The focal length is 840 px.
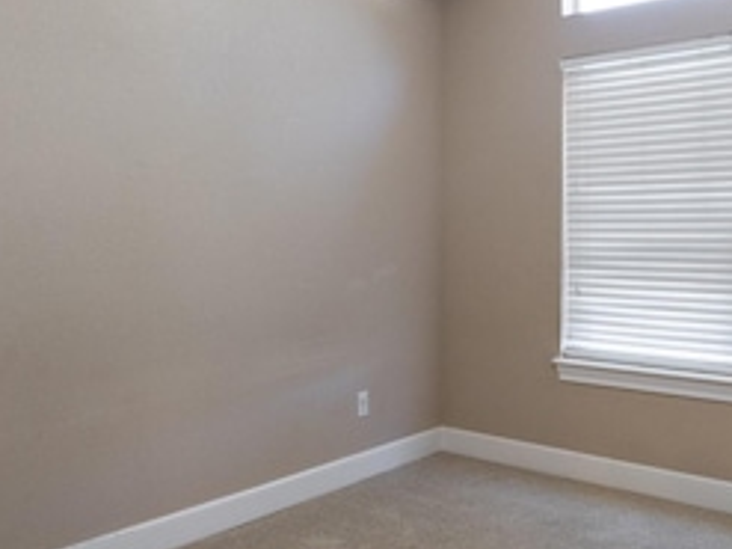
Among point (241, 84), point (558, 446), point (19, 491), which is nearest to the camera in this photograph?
point (19, 491)

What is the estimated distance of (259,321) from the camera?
3565 millimetres

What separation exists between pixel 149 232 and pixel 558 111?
207cm

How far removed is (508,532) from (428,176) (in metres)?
1.90

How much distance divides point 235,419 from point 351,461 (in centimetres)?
76

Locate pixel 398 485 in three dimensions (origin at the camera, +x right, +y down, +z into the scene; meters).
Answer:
(0.16, 1.00, 3.97)

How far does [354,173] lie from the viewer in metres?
3.97

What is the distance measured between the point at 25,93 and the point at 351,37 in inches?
65.2

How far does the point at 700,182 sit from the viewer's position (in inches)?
145

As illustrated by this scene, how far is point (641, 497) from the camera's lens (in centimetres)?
378

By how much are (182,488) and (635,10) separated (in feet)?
9.34

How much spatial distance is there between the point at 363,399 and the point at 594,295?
48.3 inches

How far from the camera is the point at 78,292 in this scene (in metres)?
2.93

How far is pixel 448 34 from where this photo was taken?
4.45 metres

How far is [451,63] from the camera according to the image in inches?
175

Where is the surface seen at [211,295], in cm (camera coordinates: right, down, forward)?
(-62, 9, 337)

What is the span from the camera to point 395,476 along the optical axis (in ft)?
13.5

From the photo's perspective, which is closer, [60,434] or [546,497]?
[60,434]

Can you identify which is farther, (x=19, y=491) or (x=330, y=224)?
(x=330, y=224)

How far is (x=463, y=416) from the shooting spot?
176 inches

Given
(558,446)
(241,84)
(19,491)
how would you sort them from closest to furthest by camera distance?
(19,491) < (241,84) < (558,446)

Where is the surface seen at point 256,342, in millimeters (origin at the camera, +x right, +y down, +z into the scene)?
(-465, 292, 3556)
